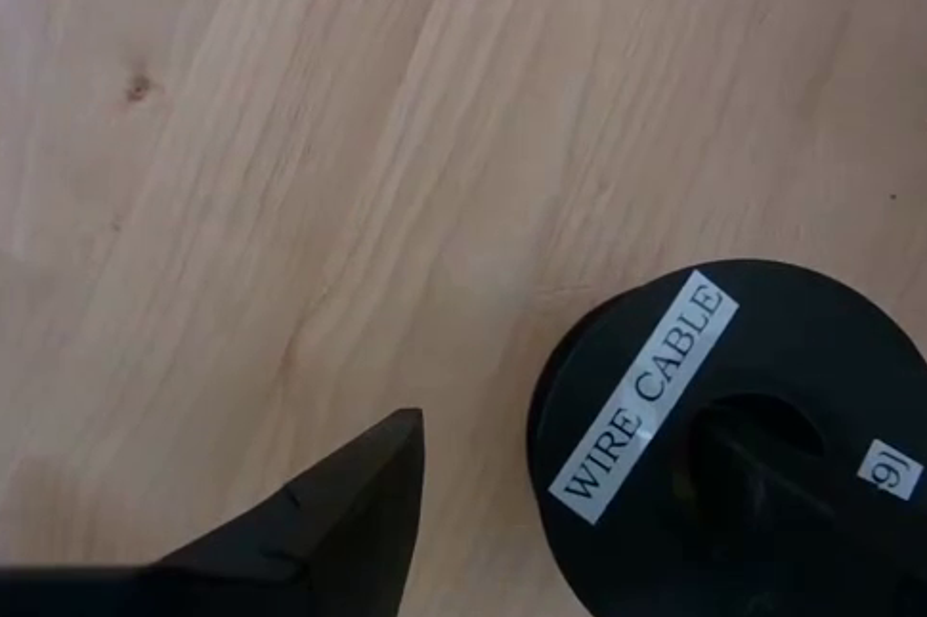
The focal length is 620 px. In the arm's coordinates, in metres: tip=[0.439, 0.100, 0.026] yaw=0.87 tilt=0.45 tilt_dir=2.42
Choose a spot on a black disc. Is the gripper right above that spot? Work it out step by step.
Black disc: at (717, 593)
Where the gripper would land: (560, 438)
Offset right in the picture ≈ 0.023 m
Offset up in the picture ≈ -0.024 m
Picture right, in the arm's axes = (cos(yaw), sin(yaw)) = (cos(0.87), sin(0.87)) = (0.645, 0.764)
Picture up, in the arm's axes = (-sin(yaw), cos(yaw)) = (-0.764, 0.645)
Move = offset right * picture right + offset up * picture up = 0.023 * (0.645, 0.764) + (-0.024) * (-0.764, 0.645) = (0.033, 0.002) m
New position = tip + move = (0.439, 0.100) + (0.033, 0.002) = (0.472, 0.102) m
Distance to move = sqrt(0.033^2 + 0.002^2) = 0.033 m
Lined up (within 0.02 m)? 0.033 >= 0.02, so no
